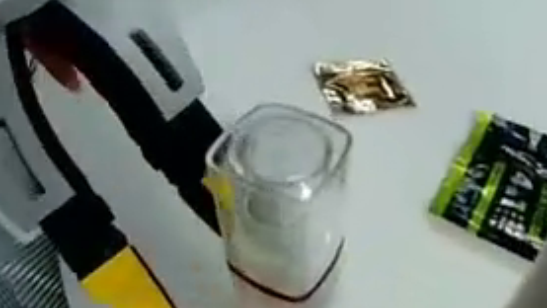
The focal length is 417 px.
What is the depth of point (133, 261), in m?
0.122
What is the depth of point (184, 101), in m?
0.142
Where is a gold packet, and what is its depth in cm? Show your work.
Position in the image: (364, 86)
Edges: (321, 87), (404, 87)
Apparent size = 404 − 321 = 83 px
Physical size ≈ 6.4 cm
Distance from the camera = focal length × physical size / apparent size = 417 × 6.4 / 83 = 32.2 cm
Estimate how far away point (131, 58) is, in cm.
13.3
